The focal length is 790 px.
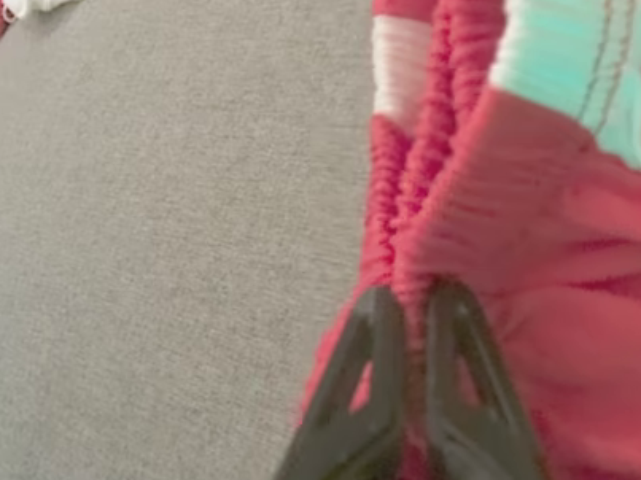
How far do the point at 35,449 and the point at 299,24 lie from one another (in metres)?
0.192

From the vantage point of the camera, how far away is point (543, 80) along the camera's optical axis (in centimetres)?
9.5

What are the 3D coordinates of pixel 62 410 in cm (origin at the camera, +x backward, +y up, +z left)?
(-30.7, -6.5, 9.7)

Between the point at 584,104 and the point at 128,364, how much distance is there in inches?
8.72

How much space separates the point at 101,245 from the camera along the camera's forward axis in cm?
32.2

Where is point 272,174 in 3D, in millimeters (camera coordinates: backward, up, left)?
(-259, 22, 15)

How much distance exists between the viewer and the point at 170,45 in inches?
13.31

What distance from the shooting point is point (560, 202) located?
103 millimetres

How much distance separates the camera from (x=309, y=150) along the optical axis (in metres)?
0.250

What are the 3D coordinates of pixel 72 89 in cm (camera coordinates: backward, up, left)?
(-39.2, 7.2, 11.8)

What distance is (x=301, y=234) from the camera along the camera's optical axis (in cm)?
24.0

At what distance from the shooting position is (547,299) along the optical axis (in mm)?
108

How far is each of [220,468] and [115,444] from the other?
0.188 ft

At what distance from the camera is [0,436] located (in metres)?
0.338

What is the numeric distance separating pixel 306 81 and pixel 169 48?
9.8 cm

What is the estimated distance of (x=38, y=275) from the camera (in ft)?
1.151
